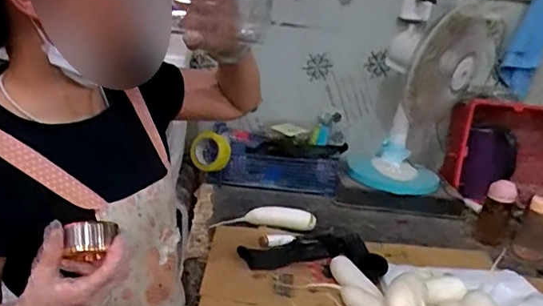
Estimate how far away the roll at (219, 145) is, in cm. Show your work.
Opposite edges: (210, 130), (210, 172)
Physical span ~ 12.2 cm
Span in pixels = 172 - 130 = 42 px
Focal length ~ 510 px
Depth = focal length * physical span / span in pixels = 510 * 12.2 / 42 = 148.1 cm
